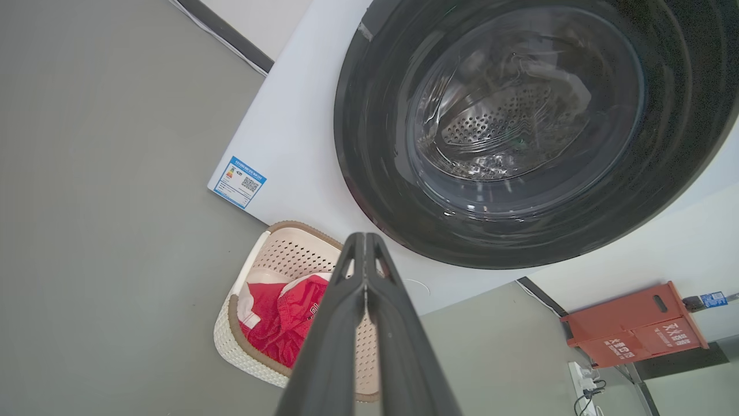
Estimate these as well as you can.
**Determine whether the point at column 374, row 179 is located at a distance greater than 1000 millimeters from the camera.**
No

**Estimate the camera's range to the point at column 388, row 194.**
That's 43.8 centimeters.

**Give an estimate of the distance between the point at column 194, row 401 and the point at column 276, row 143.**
~38.3 centimeters

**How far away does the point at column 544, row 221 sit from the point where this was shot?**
Approximately 45.0 centimeters.

